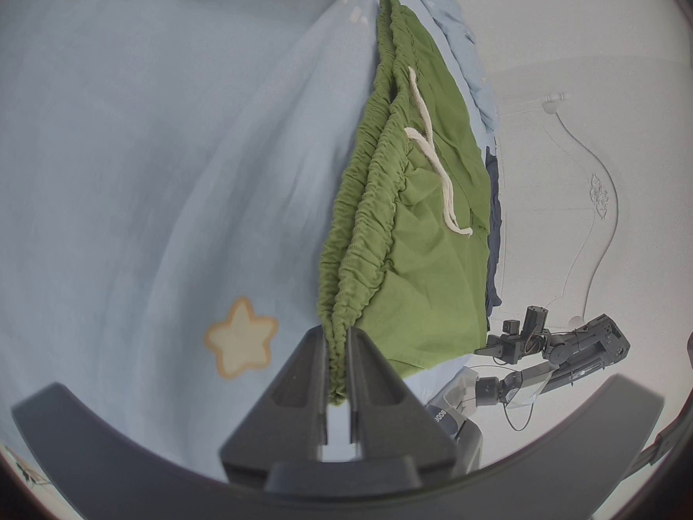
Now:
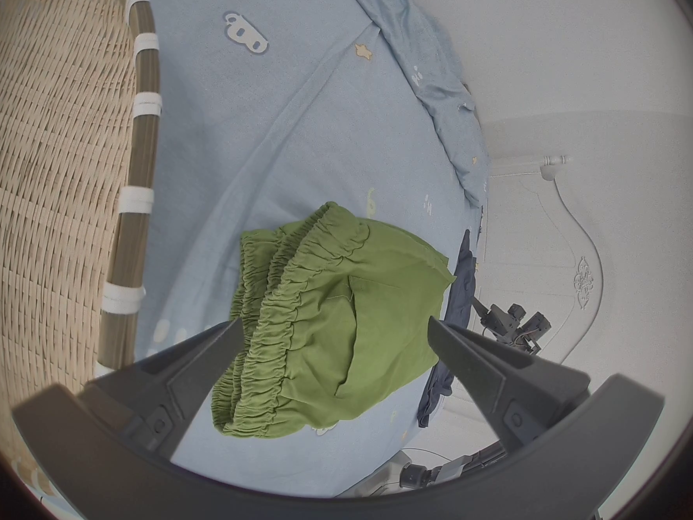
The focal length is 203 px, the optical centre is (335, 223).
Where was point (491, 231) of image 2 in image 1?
[506, 160]
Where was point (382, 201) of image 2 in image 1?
hidden
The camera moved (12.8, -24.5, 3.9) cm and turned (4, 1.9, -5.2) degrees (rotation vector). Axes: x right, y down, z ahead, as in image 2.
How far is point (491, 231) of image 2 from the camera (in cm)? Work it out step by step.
Same point in image 1: (506, 160)
Lens distortion: too large to triangulate
Depth by eye ≈ 92.7 cm
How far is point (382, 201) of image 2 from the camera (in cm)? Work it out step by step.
Same point in image 1: hidden, so can't triangulate
Depth by eye ≈ 27.3 cm
